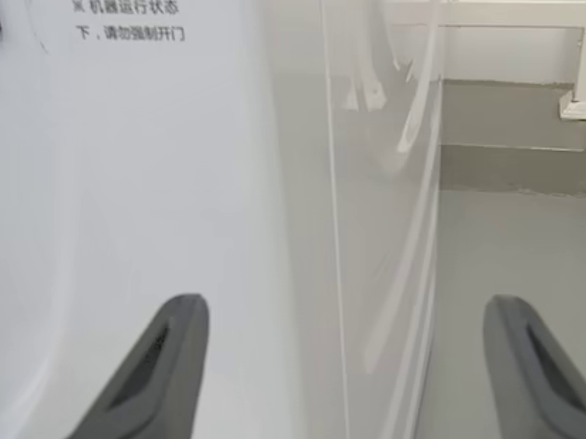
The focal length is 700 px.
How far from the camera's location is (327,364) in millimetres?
236

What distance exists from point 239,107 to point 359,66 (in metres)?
0.089

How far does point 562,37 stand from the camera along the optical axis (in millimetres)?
940

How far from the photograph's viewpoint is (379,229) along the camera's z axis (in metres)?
0.311

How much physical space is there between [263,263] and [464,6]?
0.766 m

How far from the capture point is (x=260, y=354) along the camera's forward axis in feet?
0.677

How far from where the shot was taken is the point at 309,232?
20.3 cm

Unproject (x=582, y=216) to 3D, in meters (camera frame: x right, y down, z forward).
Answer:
(0.362, -0.003, 0.855)

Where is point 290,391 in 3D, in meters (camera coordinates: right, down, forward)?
(0.000, 0.052, 0.212)

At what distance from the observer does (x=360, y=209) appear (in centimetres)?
26.8

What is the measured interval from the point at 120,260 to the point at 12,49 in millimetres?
66

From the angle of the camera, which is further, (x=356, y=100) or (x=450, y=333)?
(x=450, y=333)

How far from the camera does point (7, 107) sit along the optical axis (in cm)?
20.5

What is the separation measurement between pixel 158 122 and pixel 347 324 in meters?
0.117

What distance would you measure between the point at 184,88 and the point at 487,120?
0.846 meters

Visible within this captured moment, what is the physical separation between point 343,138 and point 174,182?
6.9 cm

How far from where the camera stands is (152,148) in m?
0.177

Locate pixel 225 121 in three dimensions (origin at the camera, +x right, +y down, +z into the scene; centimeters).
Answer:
(-1.6, -2.3, 16.7)

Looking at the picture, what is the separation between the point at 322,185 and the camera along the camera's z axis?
210 mm
